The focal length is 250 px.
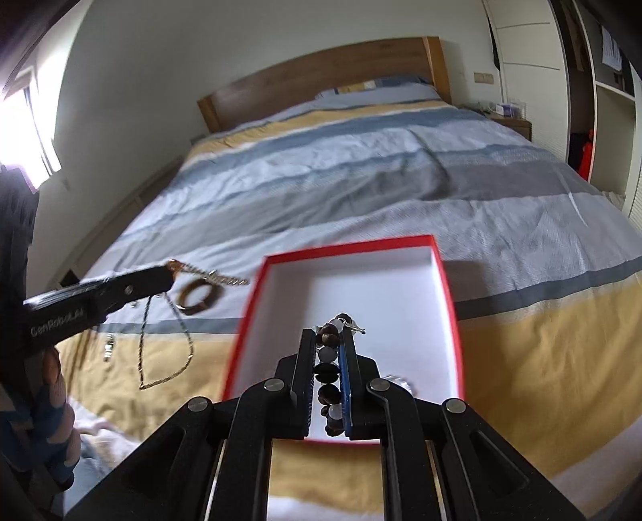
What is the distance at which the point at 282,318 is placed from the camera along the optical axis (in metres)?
0.283

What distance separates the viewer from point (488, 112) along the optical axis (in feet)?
3.800

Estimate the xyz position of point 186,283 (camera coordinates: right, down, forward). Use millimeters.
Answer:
(-247, 17, 387)

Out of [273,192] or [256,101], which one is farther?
[256,101]

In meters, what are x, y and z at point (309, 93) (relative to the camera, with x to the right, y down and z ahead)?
(-0.116, -1.247, 1.387)

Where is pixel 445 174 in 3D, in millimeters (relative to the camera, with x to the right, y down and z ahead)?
(228, -190, 409)

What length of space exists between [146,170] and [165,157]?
0.267 metres

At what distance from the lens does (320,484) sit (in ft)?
0.474

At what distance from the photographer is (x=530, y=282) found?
206 millimetres

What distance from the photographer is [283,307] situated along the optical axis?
29.3 cm

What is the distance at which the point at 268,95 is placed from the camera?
4.641ft

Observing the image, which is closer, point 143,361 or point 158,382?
point 158,382

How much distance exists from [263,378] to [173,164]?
229.5cm

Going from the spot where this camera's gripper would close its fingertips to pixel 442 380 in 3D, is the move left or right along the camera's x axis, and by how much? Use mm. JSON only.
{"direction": "right", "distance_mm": 99}

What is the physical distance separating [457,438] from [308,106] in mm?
1622

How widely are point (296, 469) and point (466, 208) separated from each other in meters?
0.387

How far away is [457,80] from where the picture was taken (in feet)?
3.876

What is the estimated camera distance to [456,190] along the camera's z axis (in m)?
0.360

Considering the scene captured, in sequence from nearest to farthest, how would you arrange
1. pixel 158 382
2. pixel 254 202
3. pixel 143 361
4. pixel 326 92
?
pixel 158 382 < pixel 143 361 < pixel 254 202 < pixel 326 92

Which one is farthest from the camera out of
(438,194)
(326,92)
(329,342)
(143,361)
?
(326,92)

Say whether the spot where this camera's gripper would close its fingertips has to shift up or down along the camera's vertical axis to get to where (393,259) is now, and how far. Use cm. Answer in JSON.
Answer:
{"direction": "up", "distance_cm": 5.3}

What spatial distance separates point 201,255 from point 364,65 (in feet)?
5.347

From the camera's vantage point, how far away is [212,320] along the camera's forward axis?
307 mm

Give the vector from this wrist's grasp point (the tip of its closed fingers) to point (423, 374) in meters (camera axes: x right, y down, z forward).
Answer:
(0.084, 0.053, 0.063)

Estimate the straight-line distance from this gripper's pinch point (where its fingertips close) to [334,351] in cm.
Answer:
1.9

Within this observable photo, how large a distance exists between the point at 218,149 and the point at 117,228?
3.004ft
